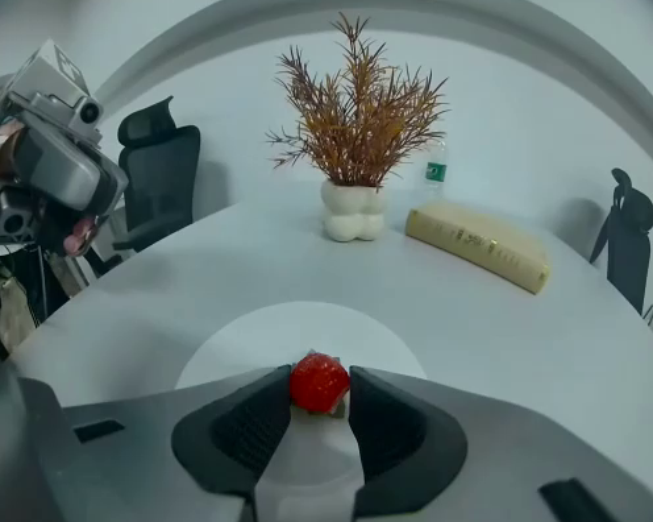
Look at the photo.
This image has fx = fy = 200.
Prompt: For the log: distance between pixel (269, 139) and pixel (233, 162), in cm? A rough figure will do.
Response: 21 centimetres

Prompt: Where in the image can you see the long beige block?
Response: (479, 244)

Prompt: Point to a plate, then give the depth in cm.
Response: (229, 346), 12 centimetres

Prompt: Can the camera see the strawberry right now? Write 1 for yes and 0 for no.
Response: 1

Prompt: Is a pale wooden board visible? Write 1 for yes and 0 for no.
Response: 0

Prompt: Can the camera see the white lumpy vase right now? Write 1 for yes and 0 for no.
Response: 1

